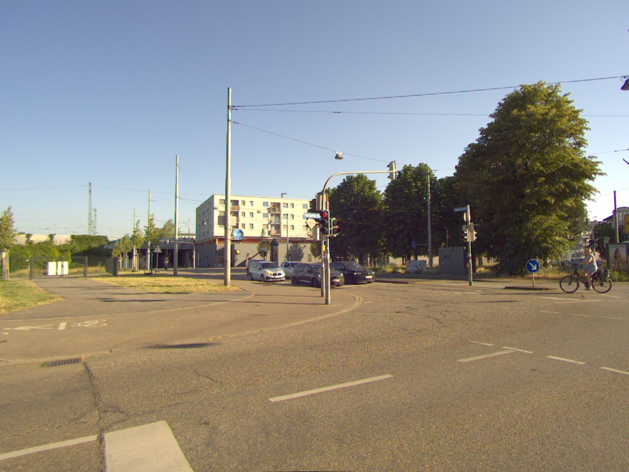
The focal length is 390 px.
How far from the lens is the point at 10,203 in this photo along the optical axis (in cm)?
3050

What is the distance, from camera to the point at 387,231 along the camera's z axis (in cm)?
5179

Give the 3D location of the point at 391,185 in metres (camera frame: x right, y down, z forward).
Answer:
(10.05, -6.39, 50.65)

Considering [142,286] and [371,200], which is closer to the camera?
[142,286]

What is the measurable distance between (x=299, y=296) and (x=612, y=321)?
30.8ft

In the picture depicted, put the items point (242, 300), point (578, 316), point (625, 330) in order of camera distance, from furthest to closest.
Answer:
1. point (242, 300)
2. point (578, 316)
3. point (625, 330)

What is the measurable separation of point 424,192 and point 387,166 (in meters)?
32.0

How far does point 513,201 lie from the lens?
34.3 m

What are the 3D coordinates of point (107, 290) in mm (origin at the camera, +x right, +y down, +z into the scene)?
(-9148, 2311, 16999)

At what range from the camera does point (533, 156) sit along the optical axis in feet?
97.3

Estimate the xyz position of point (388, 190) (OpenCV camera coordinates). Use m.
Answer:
(9.56, -5.52, 49.72)

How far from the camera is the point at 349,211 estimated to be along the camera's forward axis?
180 feet

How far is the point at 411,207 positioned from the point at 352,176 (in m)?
12.7

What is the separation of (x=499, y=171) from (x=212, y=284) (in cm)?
2758

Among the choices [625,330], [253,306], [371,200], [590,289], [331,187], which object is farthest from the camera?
[331,187]

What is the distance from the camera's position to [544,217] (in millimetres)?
30836

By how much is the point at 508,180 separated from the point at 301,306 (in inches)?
1091

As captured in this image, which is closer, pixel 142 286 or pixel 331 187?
pixel 142 286

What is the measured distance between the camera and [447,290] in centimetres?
1627

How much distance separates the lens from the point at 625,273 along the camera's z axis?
2744 cm

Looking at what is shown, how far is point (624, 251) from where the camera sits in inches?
1122

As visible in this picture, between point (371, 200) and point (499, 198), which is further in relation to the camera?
point (371, 200)

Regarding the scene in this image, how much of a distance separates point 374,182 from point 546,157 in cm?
2704
